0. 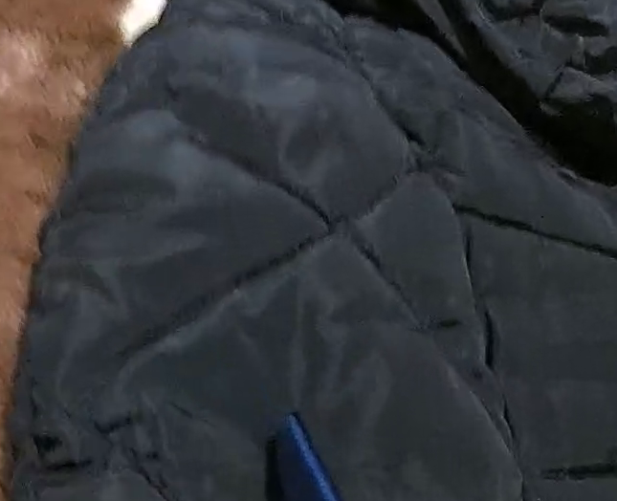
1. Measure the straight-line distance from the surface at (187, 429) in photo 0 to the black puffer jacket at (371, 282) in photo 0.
Approximately 6.0 centimetres
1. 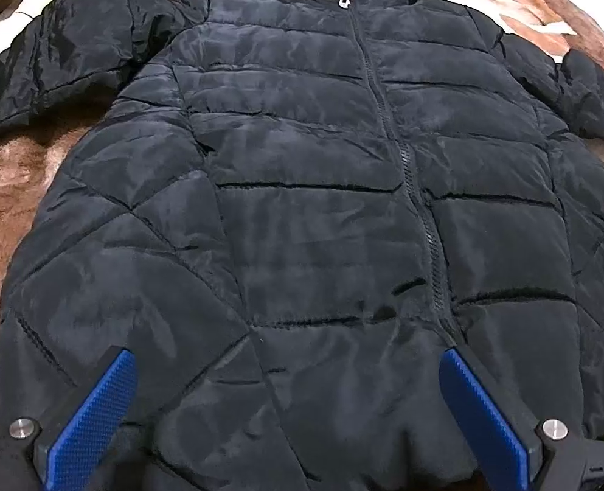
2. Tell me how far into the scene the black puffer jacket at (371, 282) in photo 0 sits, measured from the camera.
Approximately 14.8 centimetres
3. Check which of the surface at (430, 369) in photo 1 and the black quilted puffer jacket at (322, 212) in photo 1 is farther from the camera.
The black quilted puffer jacket at (322, 212) in photo 1
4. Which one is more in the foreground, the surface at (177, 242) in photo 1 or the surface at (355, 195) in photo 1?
The surface at (177, 242) in photo 1
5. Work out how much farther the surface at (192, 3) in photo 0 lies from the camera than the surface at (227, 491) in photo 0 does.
Approximately 11.4 centimetres
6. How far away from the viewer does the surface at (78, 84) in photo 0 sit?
Approximately 20.6 centimetres
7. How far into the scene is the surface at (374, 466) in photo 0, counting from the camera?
Approximately 12.3 centimetres
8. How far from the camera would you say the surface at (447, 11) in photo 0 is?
Approximately 27.8 centimetres
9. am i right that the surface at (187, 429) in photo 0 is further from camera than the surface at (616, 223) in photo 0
No
